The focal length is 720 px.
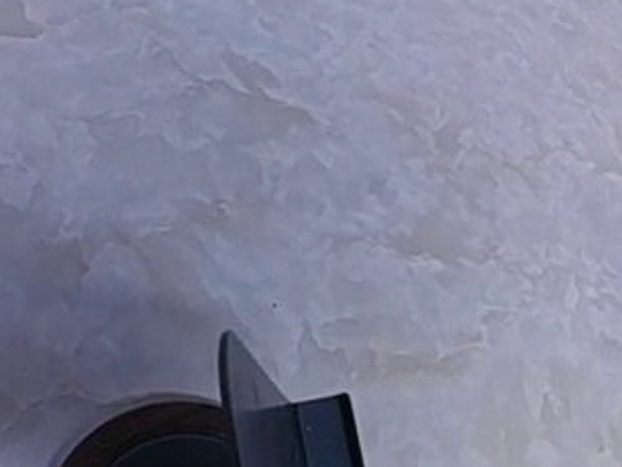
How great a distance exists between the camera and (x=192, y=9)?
0.308 metres

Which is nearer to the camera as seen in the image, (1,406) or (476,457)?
(1,406)

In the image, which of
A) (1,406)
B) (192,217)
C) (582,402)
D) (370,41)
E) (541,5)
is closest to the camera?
(1,406)

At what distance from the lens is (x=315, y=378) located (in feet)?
0.834

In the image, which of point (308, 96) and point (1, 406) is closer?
point (1, 406)

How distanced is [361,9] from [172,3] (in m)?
0.099

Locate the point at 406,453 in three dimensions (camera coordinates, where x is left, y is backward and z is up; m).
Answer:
(-0.035, -0.255, -0.081)

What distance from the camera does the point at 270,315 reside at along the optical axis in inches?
10.18

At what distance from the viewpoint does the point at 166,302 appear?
0.806 feet

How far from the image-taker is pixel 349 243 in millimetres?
286

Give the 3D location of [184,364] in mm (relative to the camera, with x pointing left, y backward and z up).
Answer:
(43, -238, -44)

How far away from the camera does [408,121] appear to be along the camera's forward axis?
328 millimetres

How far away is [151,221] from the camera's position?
0.257 m

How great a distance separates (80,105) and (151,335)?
0.310 feet

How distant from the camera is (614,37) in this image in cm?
44.2

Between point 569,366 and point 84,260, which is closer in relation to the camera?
point 84,260

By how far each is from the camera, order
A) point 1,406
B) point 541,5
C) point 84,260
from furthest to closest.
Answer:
point 541,5 > point 84,260 > point 1,406

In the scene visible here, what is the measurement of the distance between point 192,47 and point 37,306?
13.2 centimetres

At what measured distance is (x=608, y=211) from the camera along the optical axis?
35.7 centimetres

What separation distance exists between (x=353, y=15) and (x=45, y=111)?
16.2 cm

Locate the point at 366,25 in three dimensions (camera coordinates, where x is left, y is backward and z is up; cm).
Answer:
(-2.7, -34.6, 10.3)

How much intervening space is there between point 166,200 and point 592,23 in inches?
12.62

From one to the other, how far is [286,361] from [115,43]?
14.6 centimetres
